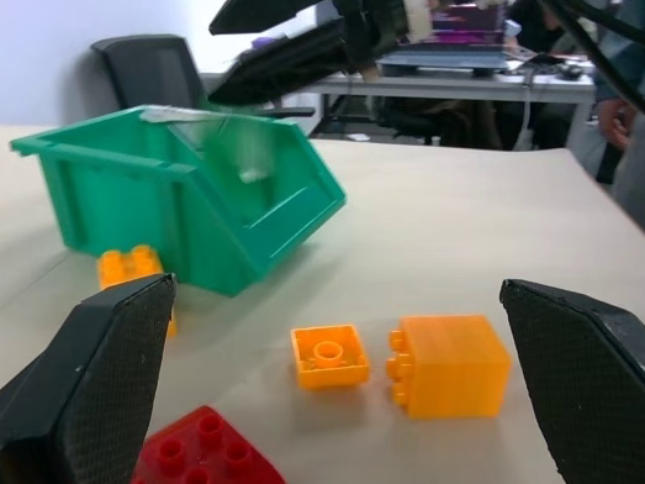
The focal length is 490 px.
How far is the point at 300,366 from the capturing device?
0.758 feet

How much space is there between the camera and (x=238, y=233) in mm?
284

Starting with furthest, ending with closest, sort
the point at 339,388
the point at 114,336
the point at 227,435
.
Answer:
the point at 339,388 → the point at 227,435 → the point at 114,336

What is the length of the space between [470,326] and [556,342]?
14.9 centimetres

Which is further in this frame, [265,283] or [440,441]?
[265,283]

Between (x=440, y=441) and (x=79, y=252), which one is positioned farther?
(x=79, y=252)

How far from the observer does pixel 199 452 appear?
0.17 meters

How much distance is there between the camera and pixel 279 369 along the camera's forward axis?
24.2cm

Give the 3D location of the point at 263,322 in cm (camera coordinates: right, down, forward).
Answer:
(-3.4, 4.7, 28.0)

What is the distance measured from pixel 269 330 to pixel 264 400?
0.06m

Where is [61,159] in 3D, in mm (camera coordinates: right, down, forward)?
(-173, -55, 317)

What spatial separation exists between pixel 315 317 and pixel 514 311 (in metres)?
0.20

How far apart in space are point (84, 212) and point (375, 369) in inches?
9.22

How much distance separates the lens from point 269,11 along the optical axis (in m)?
0.24

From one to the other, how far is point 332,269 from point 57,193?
0.657 feet

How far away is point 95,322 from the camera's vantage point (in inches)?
2.73

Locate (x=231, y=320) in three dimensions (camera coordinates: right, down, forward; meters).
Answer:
(-0.054, 0.046, 0.283)

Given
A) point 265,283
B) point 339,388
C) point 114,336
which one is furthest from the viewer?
point 265,283

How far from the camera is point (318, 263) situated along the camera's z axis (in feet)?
1.14

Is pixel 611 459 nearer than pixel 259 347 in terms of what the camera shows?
Yes

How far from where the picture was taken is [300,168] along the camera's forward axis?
384 millimetres

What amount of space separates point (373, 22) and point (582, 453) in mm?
214

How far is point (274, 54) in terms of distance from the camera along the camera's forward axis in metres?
0.25
